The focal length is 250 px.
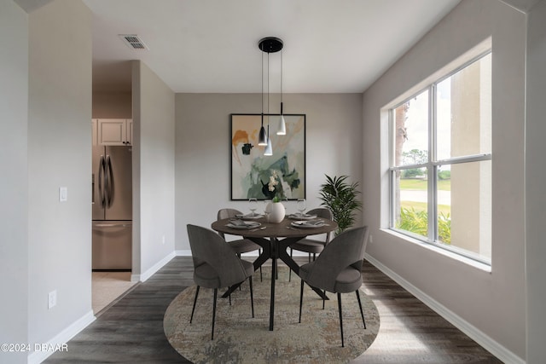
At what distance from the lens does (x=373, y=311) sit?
2.38 meters

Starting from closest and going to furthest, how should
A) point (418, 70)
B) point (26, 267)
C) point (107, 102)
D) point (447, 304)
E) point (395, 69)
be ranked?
1. point (26, 267)
2. point (447, 304)
3. point (418, 70)
4. point (395, 69)
5. point (107, 102)

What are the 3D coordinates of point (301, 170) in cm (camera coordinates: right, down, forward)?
(51, -20, 440)

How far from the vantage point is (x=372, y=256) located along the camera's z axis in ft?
13.1

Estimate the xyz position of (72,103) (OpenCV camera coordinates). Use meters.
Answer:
(-1.69, -0.66, 2.08)

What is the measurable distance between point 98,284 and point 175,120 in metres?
2.75

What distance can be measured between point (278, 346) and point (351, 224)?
238 centimetres

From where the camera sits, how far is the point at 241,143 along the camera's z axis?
4.39 m

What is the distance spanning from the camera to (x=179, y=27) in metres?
2.52

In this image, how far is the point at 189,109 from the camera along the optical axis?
14.5ft

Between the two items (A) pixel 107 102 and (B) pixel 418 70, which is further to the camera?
(A) pixel 107 102

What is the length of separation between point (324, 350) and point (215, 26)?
3.06 meters

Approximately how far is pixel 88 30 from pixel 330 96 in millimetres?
3500

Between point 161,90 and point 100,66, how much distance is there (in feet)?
2.63

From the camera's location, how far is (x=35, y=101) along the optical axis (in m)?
1.74

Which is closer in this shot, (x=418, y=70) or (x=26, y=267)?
(x=26, y=267)

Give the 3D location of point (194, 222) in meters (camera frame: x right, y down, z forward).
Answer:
(-1.39, 0.71, 4.39)

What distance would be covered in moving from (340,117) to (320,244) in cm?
253

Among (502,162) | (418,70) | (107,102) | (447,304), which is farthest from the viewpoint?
(107,102)

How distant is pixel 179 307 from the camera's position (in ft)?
8.11

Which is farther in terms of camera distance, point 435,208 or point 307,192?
point 307,192

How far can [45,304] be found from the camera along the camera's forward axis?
182 cm

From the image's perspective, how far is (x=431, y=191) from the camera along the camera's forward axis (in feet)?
8.90
